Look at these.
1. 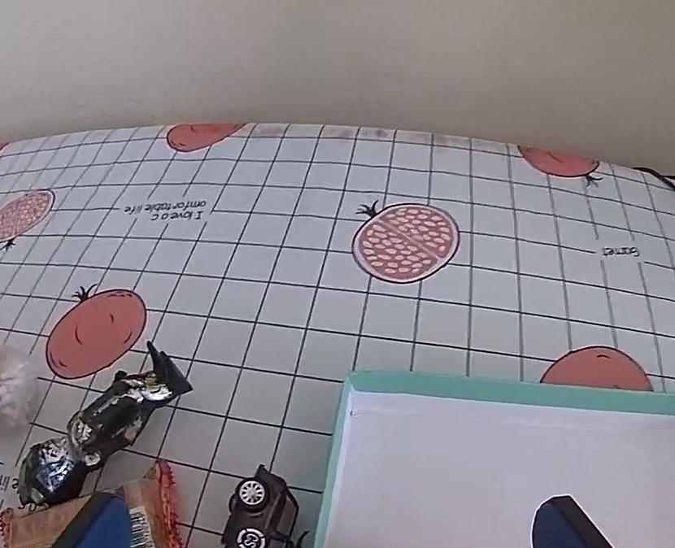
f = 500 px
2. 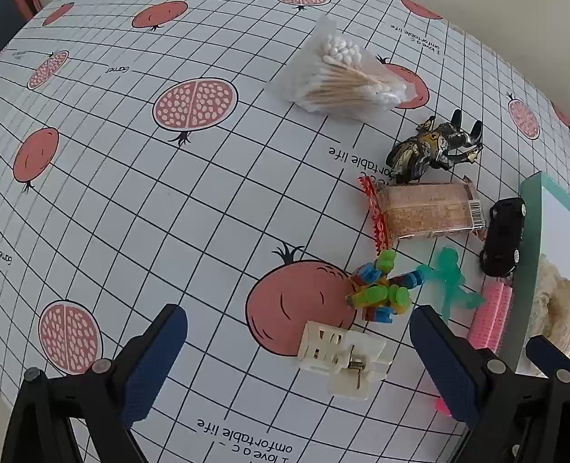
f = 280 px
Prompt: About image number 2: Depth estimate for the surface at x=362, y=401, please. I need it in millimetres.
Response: around 169mm

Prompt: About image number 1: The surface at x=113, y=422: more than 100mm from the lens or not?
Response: yep

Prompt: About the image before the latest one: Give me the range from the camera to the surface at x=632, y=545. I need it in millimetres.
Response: around 214mm

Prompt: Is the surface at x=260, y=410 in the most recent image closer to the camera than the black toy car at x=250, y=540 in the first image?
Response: yep

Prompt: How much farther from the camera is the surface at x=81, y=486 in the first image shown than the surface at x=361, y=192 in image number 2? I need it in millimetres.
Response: 34mm

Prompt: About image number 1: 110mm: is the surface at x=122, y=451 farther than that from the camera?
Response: yep

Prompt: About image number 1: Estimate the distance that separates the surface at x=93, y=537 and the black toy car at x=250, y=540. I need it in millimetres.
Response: around 153mm

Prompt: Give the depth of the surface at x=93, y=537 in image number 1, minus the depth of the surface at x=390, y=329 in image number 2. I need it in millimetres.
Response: -102mm

